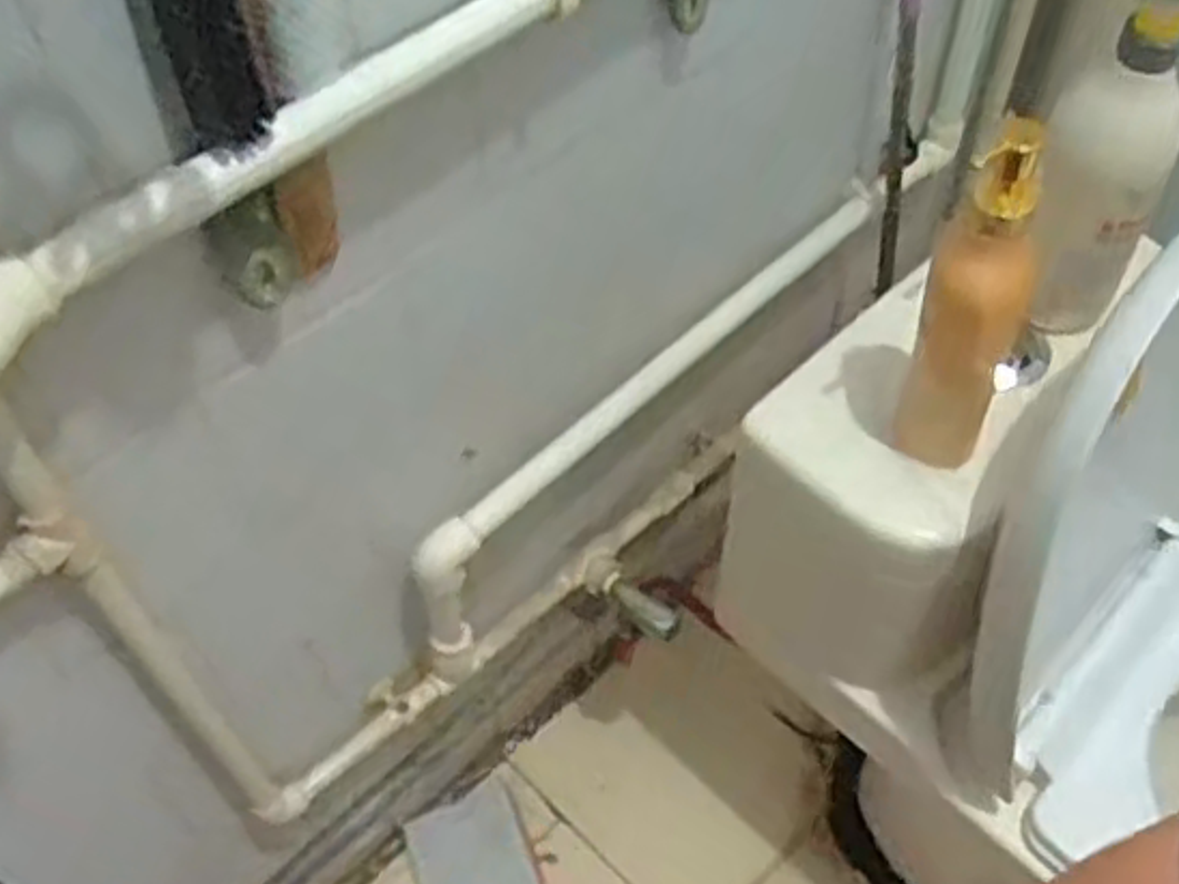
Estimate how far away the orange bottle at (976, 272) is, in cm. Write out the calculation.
Edges: (1021, 117), (936, 469)
Physical size ≈ 21.2 cm
Size in pixels = √((1021 − 936)² + (469 − 117)²) = 362 px
Focal length ≈ 1220 px
Depth = focal length × physical size ÷ size in pixels = 1220 × 21.2 ÷ 362 = 71.4 cm
